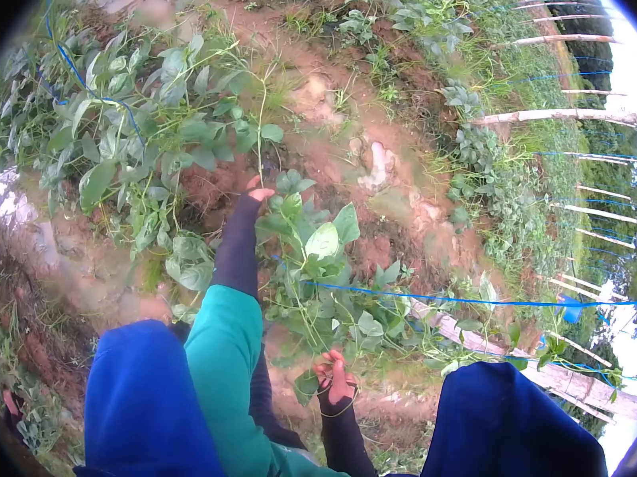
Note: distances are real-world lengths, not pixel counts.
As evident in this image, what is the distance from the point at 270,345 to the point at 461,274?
1327 mm

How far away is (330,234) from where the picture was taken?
1.578ft

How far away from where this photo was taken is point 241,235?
42.5cm

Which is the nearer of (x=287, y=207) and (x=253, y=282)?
(x=253, y=282)

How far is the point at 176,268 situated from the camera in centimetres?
53.6

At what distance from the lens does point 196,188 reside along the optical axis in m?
0.713

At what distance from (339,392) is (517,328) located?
1.185 ft

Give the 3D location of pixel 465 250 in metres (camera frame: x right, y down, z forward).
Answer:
(1.013, 0.080, 1.475)

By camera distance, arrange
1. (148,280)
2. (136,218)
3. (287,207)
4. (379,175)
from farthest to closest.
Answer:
1. (379,175)
2. (148,280)
3. (287,207)
4. (136,218)

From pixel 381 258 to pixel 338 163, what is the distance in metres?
0.439

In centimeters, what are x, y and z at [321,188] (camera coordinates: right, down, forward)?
(1.0, -18.3, 88.4)

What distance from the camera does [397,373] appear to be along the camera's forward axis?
132.4cm

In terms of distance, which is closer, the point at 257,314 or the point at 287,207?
the point at 257,314

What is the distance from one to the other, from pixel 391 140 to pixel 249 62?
73.3cm

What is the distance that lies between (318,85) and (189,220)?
0.741m

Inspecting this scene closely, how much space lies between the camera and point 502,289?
77.85 inches

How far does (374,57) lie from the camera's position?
0.794 metres

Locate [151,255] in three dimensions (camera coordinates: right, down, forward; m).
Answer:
(-0.602, 0.058, 0.735)

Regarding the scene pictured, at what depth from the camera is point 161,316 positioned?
799 mm

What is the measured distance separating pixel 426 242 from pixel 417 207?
218 mm

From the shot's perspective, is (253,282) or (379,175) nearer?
(253,282)

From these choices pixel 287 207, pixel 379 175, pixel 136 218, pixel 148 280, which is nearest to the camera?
pixel 136 218

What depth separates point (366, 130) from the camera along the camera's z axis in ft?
3.343
